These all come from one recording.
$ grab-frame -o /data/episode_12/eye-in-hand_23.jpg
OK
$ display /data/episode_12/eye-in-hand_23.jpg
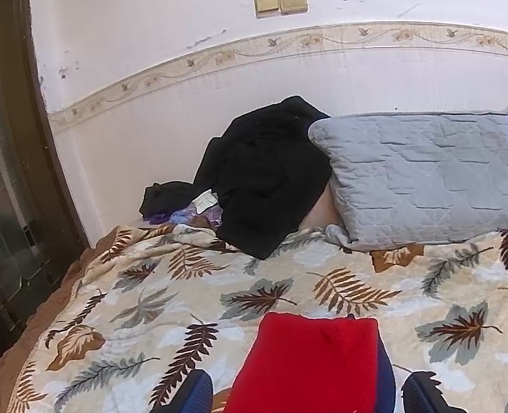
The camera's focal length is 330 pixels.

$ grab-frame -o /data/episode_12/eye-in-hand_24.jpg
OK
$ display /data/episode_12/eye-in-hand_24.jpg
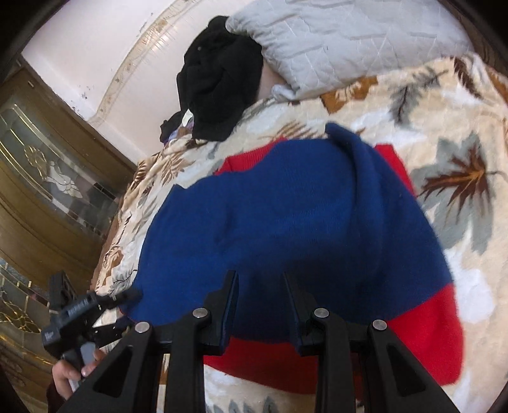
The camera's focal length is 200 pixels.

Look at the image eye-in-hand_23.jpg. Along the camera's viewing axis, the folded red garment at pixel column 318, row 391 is thirty-two centimetres out.
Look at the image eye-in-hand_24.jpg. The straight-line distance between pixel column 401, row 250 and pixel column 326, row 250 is six centimetres.
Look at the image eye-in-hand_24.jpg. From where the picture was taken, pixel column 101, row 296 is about seventeen centimetres away.
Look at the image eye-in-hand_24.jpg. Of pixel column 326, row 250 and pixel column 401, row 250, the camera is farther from pixel column 326, row 250.
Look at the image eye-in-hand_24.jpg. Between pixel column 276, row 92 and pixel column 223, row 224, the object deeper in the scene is pixel column 276, row 92.
